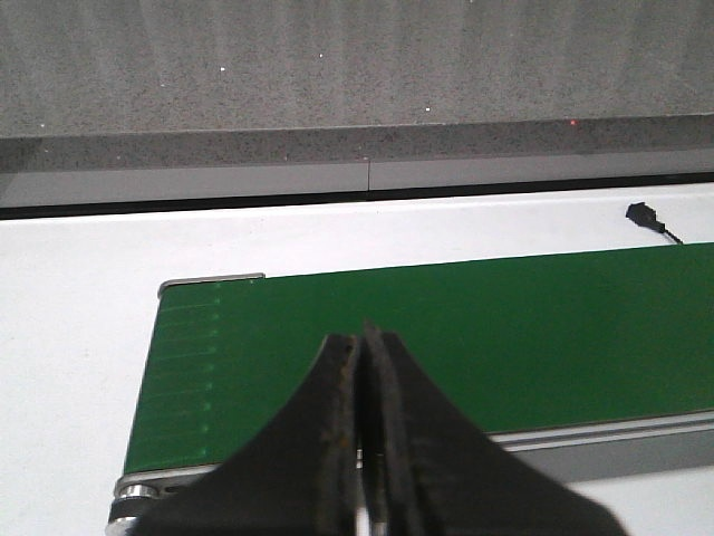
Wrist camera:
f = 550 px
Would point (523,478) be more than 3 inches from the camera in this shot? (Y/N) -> N
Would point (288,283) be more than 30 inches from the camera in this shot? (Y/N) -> N
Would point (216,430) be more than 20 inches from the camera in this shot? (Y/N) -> N
